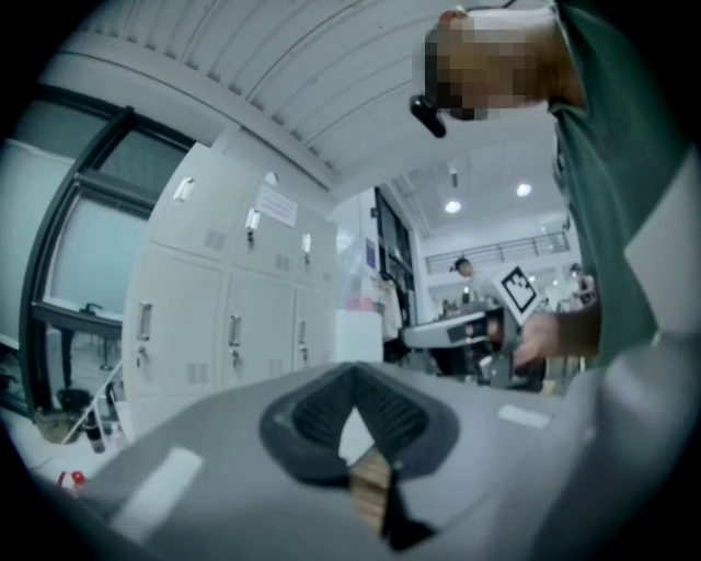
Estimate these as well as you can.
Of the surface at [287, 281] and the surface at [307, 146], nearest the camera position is the surface at [287, 281].
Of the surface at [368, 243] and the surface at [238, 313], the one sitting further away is the surface at [368, 243].
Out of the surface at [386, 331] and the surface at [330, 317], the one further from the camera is the surface at [386, 331].
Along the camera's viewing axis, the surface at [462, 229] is five hundred twenty-six centimetres out.
